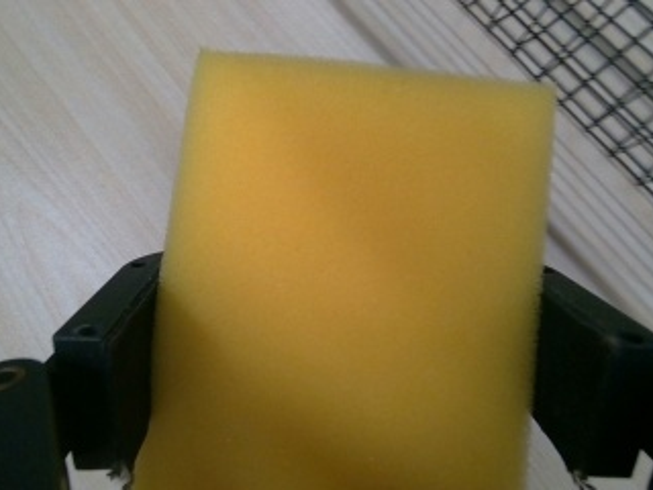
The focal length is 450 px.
* **the sponge seen at <358, 276> distance from viewpoint:** 7.9 cm.
* **pixel <172, 284> or pixel <651, 241> farther away:** Pixel <651, 241>.
* **viewer distance to pixel <82, 201>:** 16.6 cm.
* **pixel <298, 178> distance to camera:** 8.0 cm.
* **depth of pixel <125, 186>:** 16.7 cm.
* **far object pixel <498, 101> vs pixel <64, 141>:** Pixel <64, 141>.
